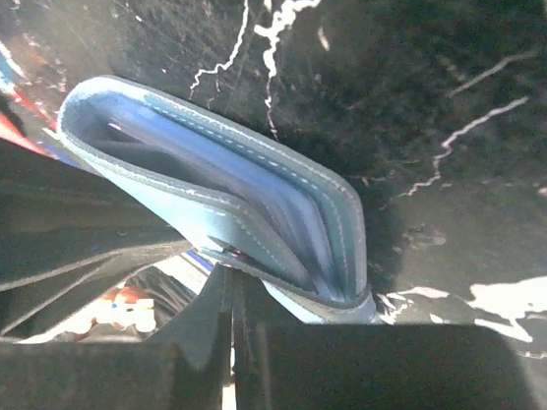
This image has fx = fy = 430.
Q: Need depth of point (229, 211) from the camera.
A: Close to 9.7 centimeters.
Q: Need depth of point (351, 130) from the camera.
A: Close to 6.1 centimeters.
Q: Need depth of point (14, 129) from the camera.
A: Close to 30.3 centimeters.
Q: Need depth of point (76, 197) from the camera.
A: Close to 14.1 centimeters.
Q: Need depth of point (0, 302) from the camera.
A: Close to 14.1 centimeters.
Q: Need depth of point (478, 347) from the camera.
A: Close to 3.9 centimeters.
